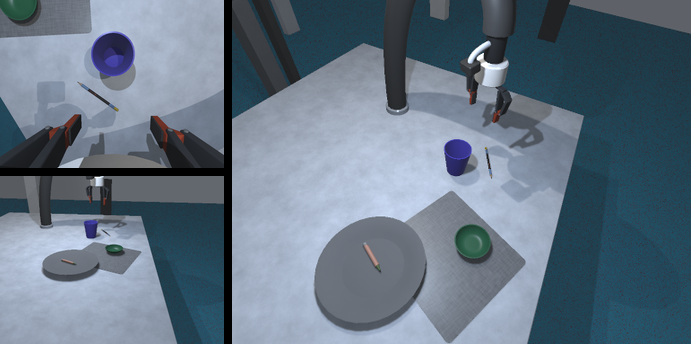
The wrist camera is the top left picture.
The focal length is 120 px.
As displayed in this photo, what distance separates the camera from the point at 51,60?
0.345 m

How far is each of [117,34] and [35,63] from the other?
10.06 inches

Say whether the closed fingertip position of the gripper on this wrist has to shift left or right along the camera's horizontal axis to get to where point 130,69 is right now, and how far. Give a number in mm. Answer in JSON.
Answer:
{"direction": "right", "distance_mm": 48}

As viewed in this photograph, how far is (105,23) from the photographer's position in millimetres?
325

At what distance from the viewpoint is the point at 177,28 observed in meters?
0.322

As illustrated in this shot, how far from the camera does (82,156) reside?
15.40 inches

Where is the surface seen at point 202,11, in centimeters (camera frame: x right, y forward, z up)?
(23.4, 31.4, 18.5)

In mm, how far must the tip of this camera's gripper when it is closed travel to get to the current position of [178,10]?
331

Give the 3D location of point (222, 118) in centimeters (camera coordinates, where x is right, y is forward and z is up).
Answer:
(32.5, 35.7, -10.1)

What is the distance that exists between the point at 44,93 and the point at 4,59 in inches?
5.69

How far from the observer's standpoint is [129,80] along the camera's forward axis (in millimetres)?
347

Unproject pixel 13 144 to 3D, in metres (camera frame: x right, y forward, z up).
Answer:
(-0.868, 1.072, -0.535)

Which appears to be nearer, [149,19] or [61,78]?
[149,19]

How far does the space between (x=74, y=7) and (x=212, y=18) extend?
0.358 m

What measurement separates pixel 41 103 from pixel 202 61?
47.6cm

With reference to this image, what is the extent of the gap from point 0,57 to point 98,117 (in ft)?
1.077

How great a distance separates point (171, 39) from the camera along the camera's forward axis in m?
0.326

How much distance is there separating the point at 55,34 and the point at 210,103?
0.478 m

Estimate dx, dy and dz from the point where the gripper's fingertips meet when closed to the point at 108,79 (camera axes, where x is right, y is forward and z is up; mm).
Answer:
(-13, 186, 63)

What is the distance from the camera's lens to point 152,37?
32.7 cm

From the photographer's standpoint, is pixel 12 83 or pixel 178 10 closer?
pixel 178 10

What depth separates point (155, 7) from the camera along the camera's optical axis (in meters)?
0.315

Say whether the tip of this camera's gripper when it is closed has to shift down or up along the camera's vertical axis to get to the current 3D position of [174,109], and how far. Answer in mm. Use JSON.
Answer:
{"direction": "down", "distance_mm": 24}

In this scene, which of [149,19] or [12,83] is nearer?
[149,19]

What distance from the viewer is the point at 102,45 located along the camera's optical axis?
11.24 inches
